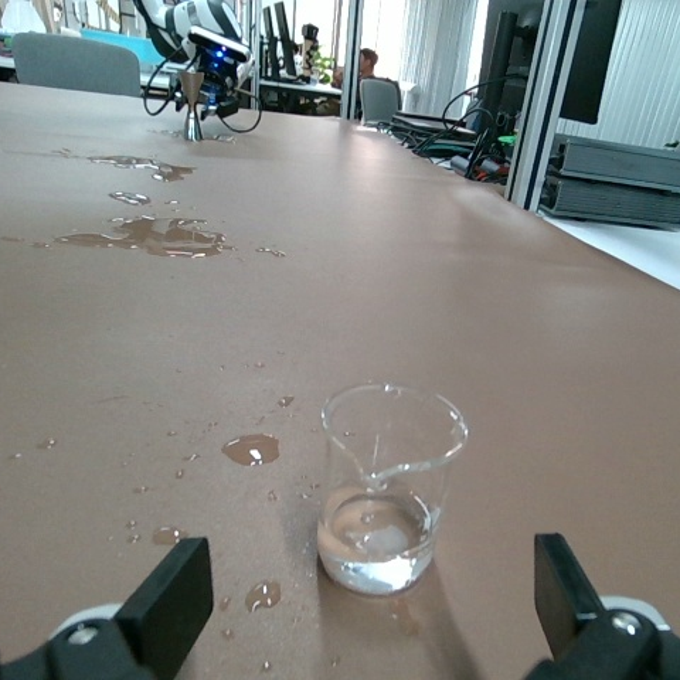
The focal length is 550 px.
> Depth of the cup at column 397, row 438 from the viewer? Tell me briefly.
Close to 27.7 centimetres.
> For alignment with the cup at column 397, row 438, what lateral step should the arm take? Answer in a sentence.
My estimate is 0.5 centimetres to the right.
